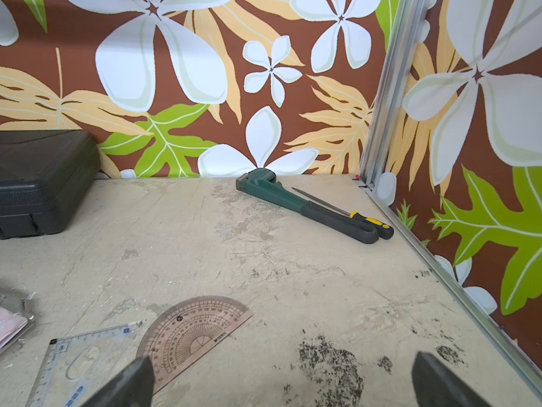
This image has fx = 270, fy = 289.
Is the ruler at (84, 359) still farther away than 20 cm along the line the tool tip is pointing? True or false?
false
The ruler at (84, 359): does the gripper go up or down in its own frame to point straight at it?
down
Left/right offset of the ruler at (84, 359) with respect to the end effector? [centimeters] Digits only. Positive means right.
-15.2
